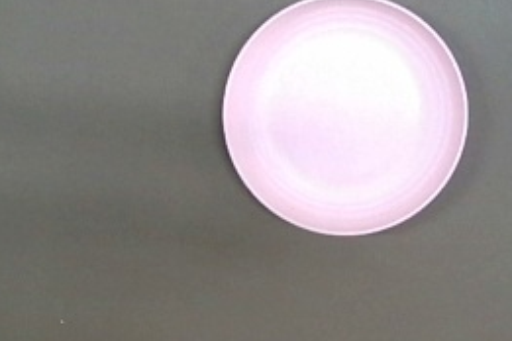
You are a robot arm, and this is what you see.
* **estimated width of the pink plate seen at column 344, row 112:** 20cm.
